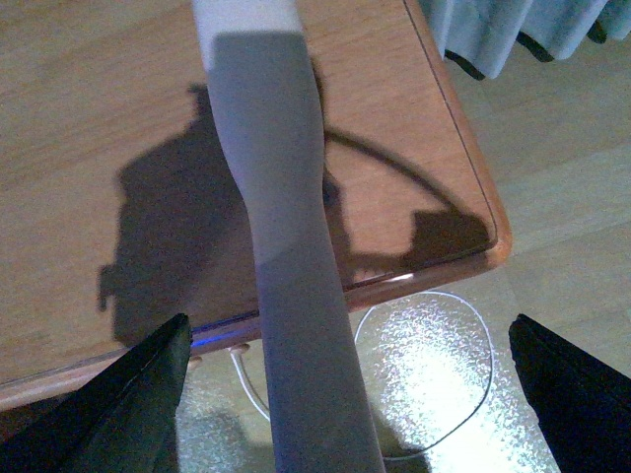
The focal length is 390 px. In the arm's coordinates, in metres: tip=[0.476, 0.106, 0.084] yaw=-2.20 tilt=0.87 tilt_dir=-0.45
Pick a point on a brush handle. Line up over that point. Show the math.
Brush handle: pixel (308, 342)
Going straight down, the gripper lands at: (347, 330)
Offset right in the picture ≈ -0.010 m
Offset up in the picture ≈ -0.003 m
Picture right, in the arm's axes = (cos(yaw), sin(yaw)) = (cos(-2.20), sin(-2.20)) = (-0.589, -0.808)
Picture up, in the arm's axes = (-sin(yaw), cos(yaw)) = (0.808, -0.589)
Move = offset right · picture right + offset up · picture up = -0.010 · (-0.589, -0.808) + (-0.003) · (0.808, -0.589) = (0.003, 0.010) m
Target = tip + move = (0.476, 0.106) + (0.003, 0.010) = (0.479, 0.116) m
Distance to move = √(0.003² + 0.010²) = 0.010 m
Lined up before moving (within 0.02 m)? 0.010 < 0.02, so yes
